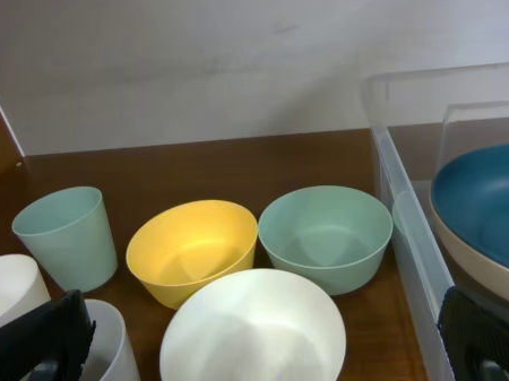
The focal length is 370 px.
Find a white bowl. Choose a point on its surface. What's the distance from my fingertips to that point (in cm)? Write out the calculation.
Where the fingertips would meet: pixel (266, 308), depth: about 9.5 cm
White bowl: pixel (257, 330), depth: about 28.4 cm
Forward = object depth - fingertip depth = 28.4 - 9.5 = 18.9 cm
Right of the fingertips: about -0.9 cm
Down from the fingertips: about 8.4 cm
Total distance = sqrt(forward^2 + right^2 + down^2) = sqrt(18.9^2 + (-0.9)^2 + 8.4^2) = 20.7 cm
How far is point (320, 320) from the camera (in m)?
0.263
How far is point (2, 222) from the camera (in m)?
0.499
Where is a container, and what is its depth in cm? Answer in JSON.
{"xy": [191, 245], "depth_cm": 38.8}
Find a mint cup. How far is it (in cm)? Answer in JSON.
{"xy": [327, 224], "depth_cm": 38.9}
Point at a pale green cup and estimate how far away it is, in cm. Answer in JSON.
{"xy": [78, 257], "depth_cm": 32.6}
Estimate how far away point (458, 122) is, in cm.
39.4
